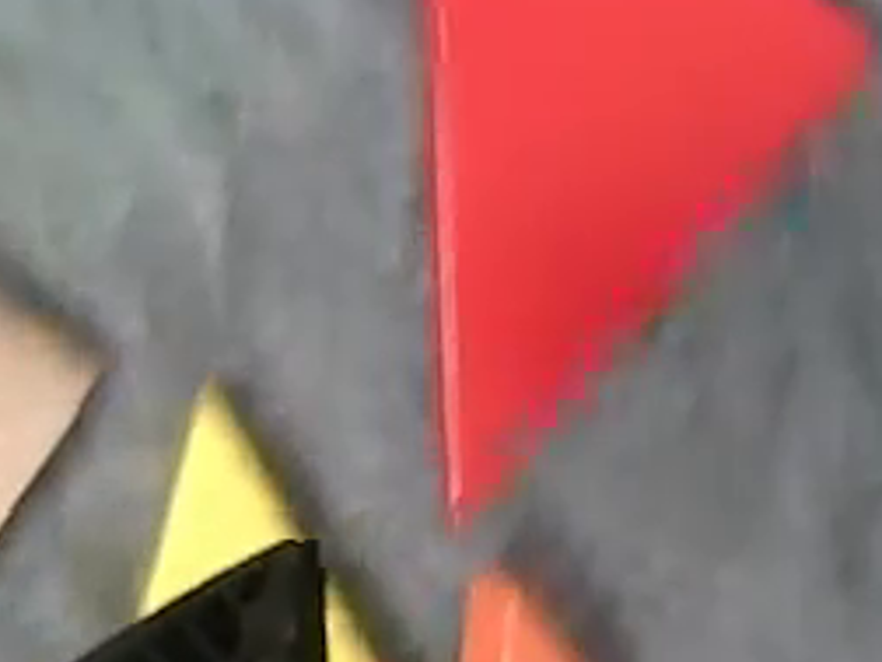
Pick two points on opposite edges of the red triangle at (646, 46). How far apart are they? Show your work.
True span: about 4.9 cm
Edge pixels: (430, 56), (867, 36)
Apparent span = sqrt((867 - 430)^2 + (56 - 36)^2) = 437 px
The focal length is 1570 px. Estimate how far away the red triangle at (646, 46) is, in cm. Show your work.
Distance = focal length * true span / apparent span = 1570 * 4.9 / 437 = 17.6 cm
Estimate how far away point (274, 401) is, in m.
0.181
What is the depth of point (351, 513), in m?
0.185
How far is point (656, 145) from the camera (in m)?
0.175
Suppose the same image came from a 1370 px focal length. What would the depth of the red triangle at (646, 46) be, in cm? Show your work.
Distance = focal length * true span / apparent span = 1370 * 4.9 / 437 = 15.4 cm
